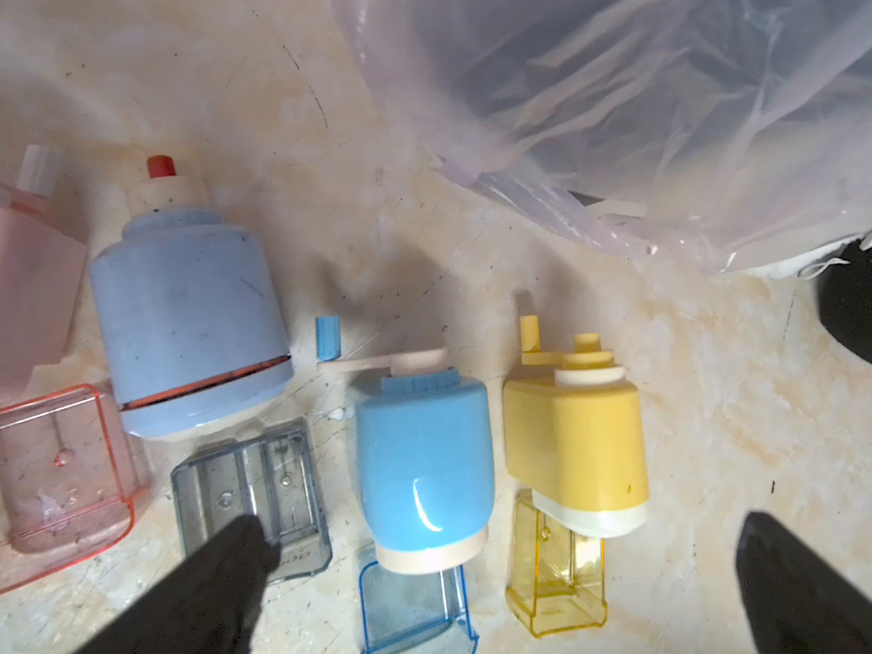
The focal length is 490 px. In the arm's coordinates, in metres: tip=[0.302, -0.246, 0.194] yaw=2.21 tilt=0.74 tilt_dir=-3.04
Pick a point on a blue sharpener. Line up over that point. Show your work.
Blue sharpener: at (423, 465)
Spot straight below the gripper: (383, 441)
Offset right in the image ≈ 0.015 m
Offset up in the image ≈ -0.009 m
Image right, in the arm's axes = (cos(yaw), sin(yaw)) = (cos(2.21), sin(2.21)) = (-0.597, 0.803)
Image up, in the arm's axes = (-sin(yaw), cos(yaw)) = (-0.803, -0.597)
Move = offset right · image right + offset up · image up = 0.015 · (-0.597, 0.803) + (-0.009) · (-0.803, -0.597) = (-0.002, 0.017) m
Target = tip + move = (0.302, -0.246) + (-0.002, 0.017) = (0.300, -0.229) m
Distance to move = √((-0.002)² + 0.017²) = 0.017 m
Lined up to begin with (within 0.02 m)? 0.017 < 0.02, so yes
